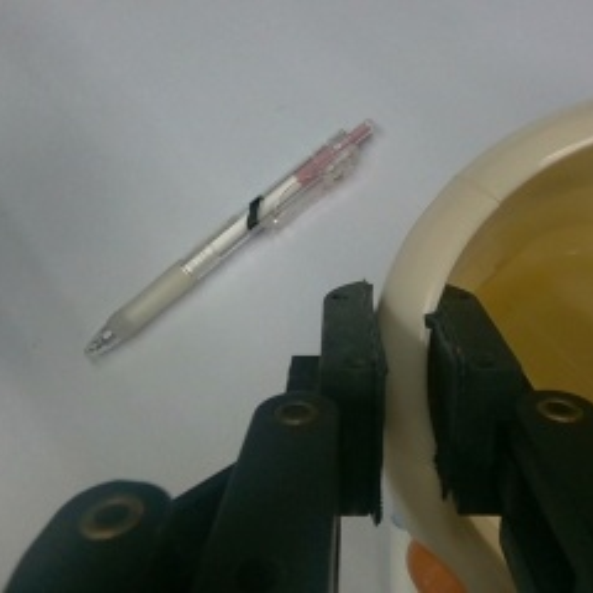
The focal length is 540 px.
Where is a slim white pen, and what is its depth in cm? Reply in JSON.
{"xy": [327, 166], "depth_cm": 21.5}
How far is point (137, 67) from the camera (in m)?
0.255
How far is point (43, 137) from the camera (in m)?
0.256
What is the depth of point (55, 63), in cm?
26.6
